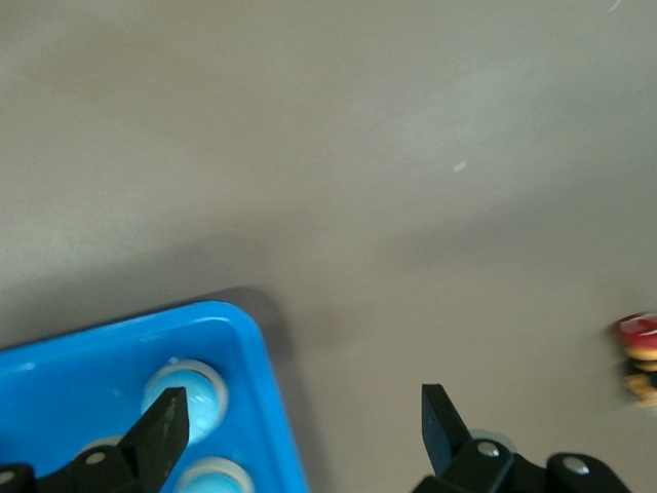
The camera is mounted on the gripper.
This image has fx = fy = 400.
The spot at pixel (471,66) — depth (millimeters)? About 306 mm from the camera.
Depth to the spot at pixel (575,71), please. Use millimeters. The depth is 310 mm.
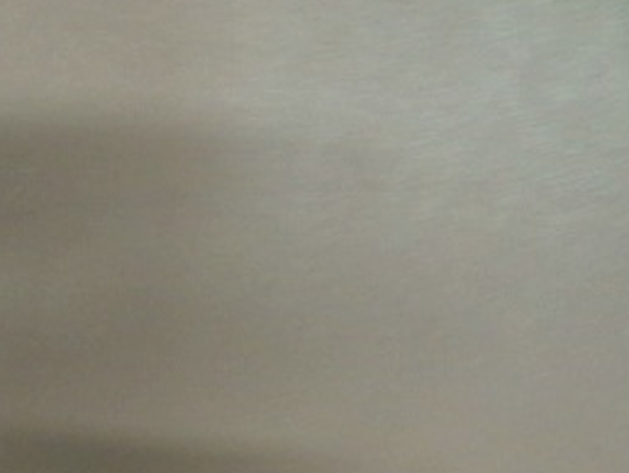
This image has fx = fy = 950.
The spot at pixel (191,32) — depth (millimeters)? About 238 mm from the camera.
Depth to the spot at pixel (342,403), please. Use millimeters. The depth is 252 mm.
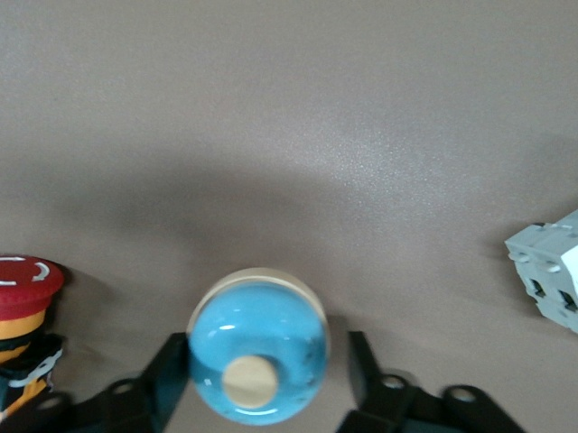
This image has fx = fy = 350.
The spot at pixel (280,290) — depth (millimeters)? About 141 mm from the camera.
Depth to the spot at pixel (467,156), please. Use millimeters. The depth is 157 mm.
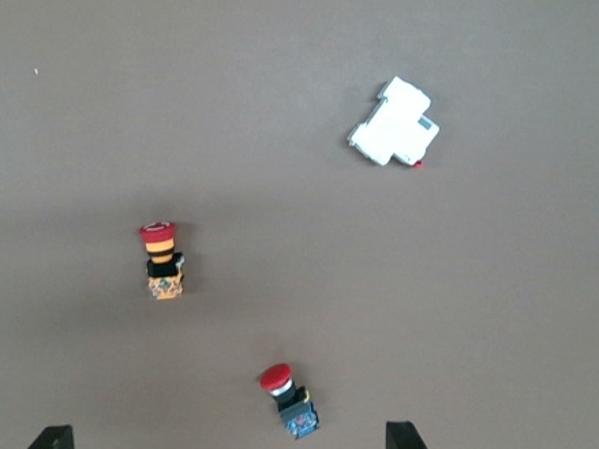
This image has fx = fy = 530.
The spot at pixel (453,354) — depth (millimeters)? About 600 mm from the camera.
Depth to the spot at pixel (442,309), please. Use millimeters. The depth is 591 mm.
